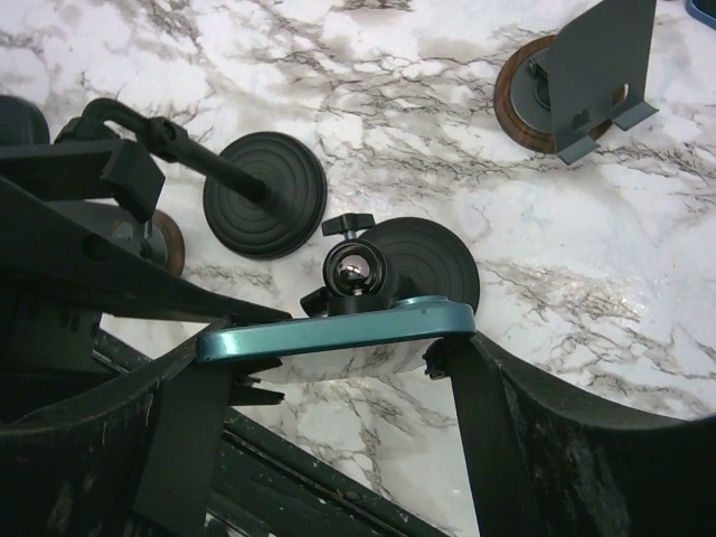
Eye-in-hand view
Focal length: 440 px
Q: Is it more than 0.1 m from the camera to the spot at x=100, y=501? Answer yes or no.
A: No.
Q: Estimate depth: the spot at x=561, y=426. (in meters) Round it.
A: That's 0.06 m.
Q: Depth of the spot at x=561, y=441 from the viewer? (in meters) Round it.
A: Depth: 0.06 m.
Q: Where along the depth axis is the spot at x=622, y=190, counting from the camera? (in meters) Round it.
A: Maybe 0.32 m.
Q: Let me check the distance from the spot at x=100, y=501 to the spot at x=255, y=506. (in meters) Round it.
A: 0.34 m or so.
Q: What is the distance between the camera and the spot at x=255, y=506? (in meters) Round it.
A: Looks like 0.37 m.
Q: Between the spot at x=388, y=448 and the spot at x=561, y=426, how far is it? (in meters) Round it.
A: Around 0.31 m.
